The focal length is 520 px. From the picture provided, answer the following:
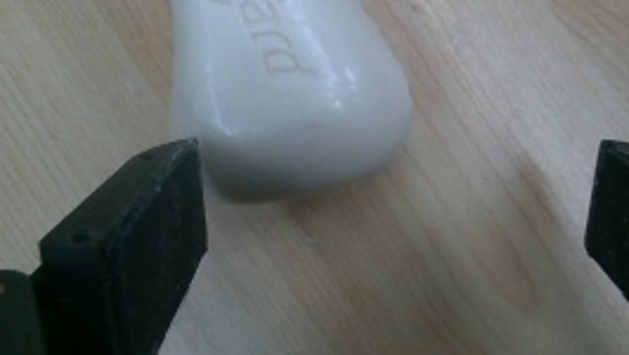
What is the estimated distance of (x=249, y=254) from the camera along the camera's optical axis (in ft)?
0.420

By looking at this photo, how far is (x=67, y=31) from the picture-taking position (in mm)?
137

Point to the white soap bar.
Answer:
(270, 36)

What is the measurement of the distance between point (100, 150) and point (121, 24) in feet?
0.108

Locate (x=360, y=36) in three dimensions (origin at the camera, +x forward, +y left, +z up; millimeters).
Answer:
(101, -9, 28)

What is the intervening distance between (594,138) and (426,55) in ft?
0.144

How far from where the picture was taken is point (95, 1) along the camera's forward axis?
5.37 inches

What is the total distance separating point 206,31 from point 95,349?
0.058 m

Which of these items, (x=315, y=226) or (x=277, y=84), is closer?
(x=277, y=84)

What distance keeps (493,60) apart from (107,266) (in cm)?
9.5

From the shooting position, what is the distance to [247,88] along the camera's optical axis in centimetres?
9.8

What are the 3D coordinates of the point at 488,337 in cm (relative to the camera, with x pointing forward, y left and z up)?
(11.8, -4.0, -3.7)

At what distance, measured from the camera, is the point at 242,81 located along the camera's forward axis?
0.098 metres

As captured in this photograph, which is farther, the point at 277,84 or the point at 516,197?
the point at 516,197

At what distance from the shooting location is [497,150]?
0.119 metres

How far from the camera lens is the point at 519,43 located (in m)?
0.118

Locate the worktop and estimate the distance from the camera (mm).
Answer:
[623,1], 114 mm

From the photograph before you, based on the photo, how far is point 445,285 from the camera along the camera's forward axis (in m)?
0.120
